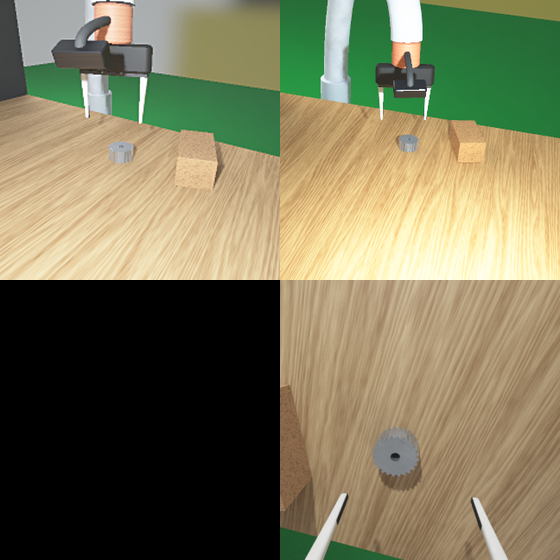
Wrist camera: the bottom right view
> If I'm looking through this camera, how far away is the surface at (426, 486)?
236 mm
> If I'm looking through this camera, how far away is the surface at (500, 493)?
240 mm
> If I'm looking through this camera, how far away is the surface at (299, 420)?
201 mm
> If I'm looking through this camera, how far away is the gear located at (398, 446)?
187 mm
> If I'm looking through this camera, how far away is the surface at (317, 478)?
230 mm
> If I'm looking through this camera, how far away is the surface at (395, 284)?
157 mm
